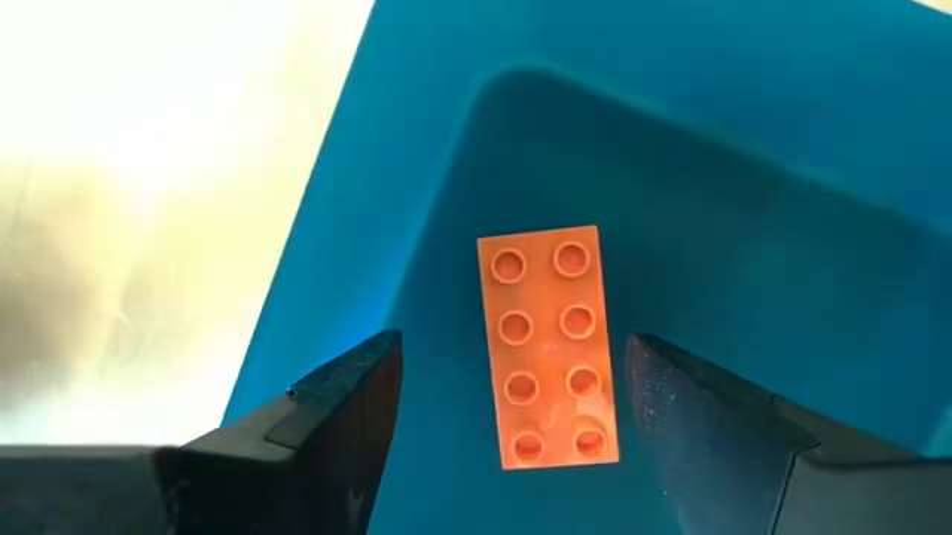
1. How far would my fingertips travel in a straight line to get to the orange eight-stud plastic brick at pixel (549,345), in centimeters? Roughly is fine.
about 1 cm
